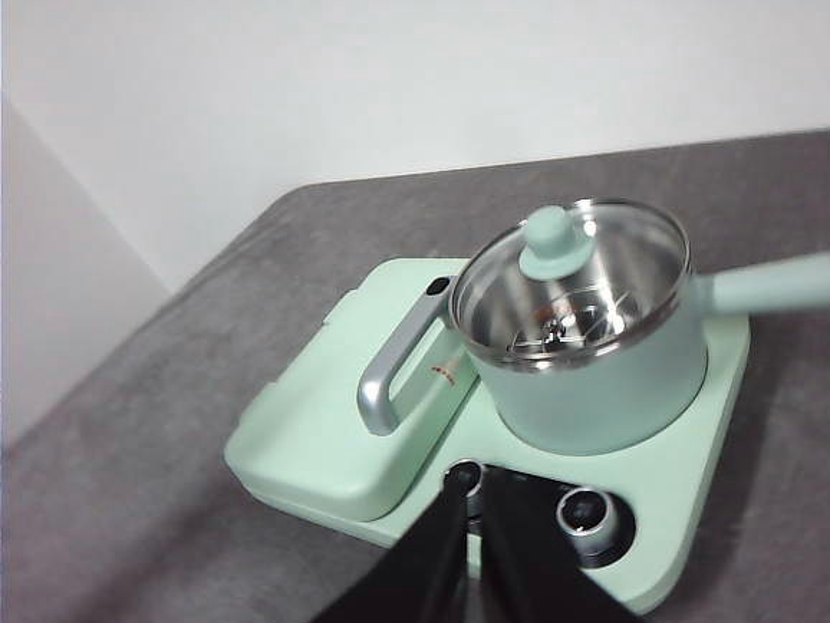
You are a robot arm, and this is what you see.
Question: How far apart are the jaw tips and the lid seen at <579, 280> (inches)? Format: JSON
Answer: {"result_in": 11.9}

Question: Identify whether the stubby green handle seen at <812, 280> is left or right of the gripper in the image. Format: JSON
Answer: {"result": "right"}

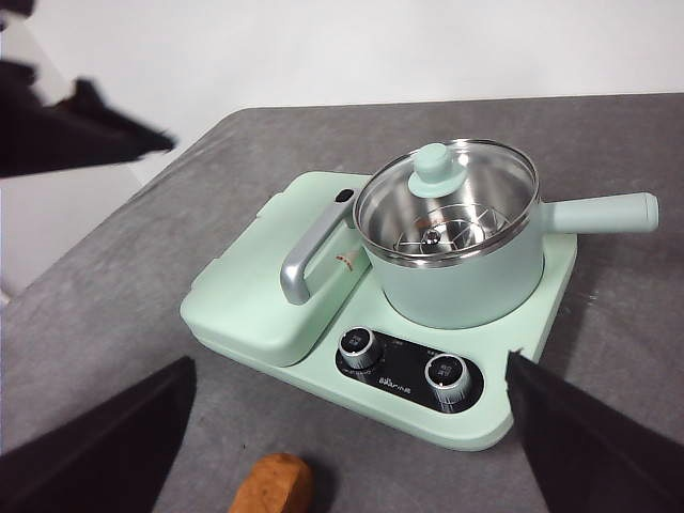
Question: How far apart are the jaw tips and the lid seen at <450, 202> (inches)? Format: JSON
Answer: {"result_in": 11.9}

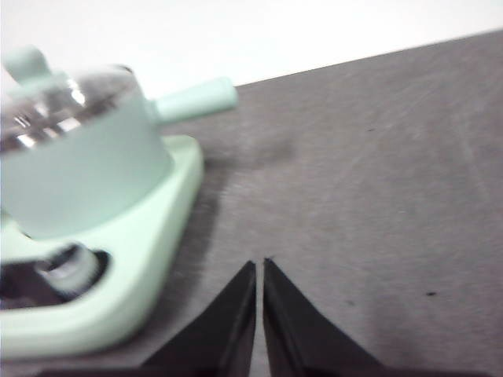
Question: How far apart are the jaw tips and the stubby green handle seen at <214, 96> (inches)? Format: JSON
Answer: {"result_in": 9.3}

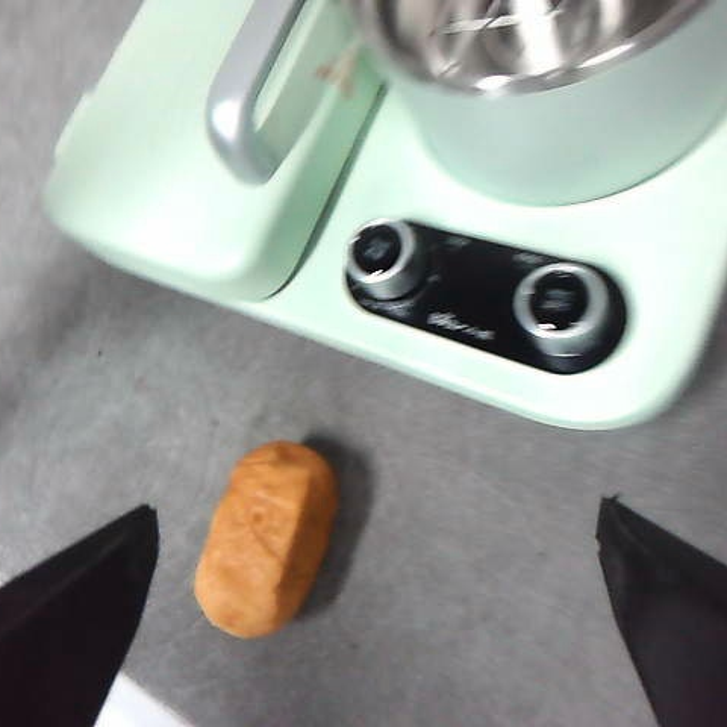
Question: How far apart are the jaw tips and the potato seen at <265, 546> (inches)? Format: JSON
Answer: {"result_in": 8.1}

